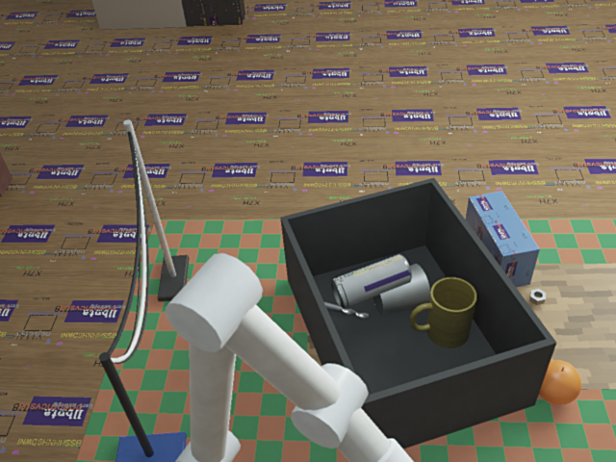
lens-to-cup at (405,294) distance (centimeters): 115
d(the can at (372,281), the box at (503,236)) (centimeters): 28
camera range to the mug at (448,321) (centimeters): 109
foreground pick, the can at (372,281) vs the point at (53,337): can at (372,281)
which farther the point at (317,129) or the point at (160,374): point at (317,129)
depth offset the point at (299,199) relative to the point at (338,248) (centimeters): 114
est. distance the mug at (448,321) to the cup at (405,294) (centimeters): 10
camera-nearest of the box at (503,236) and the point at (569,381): point at (569,381)
